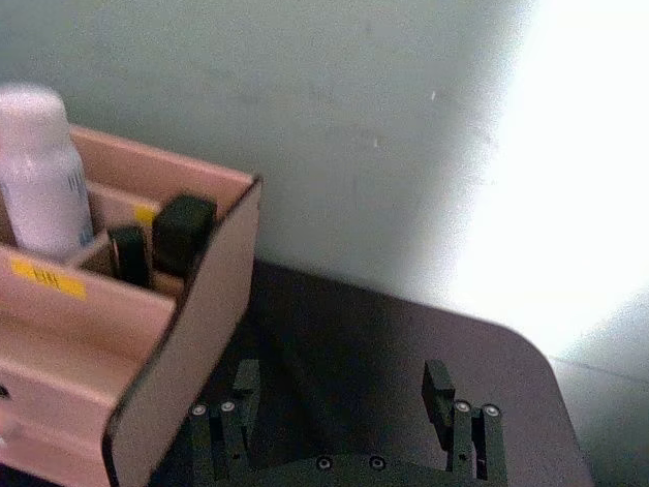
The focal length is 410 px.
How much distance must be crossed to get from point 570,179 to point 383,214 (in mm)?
170

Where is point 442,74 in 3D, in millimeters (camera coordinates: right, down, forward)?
(97, -138, 331)

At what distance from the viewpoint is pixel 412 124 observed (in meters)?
0.357

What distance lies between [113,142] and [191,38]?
0.373 ft

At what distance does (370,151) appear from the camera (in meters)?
0.378

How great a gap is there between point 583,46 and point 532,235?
0.169 metres

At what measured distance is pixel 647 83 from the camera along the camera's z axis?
1.020ft

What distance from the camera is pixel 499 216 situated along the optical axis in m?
0.393

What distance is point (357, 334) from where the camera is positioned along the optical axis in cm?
38.4

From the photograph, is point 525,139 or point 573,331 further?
point 573,331

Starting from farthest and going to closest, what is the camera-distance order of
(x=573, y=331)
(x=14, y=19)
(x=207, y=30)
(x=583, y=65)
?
1. (x=573, y=331)
2. (x=14, y=19)
3. (x=207, y=30)
4. (x=583, y=65)

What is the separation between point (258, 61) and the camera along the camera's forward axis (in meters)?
0.349

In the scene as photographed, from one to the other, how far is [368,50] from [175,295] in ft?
0.794

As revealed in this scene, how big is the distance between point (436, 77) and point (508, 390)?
0.282 meters

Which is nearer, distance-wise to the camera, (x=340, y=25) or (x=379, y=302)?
(x=340, y=25)

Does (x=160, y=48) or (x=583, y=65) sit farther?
(x=160, y=48)

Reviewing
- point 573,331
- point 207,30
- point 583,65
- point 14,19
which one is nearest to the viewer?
point 583,65

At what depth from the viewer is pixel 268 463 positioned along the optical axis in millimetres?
273

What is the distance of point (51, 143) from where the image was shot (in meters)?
0.227

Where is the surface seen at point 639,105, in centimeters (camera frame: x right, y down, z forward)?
(24.9, -10.9, 32.0)

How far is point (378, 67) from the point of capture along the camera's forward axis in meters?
0.336

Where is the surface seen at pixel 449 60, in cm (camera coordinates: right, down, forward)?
(10.0, -14.7, 32.4)

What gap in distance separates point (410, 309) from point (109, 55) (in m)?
0.380
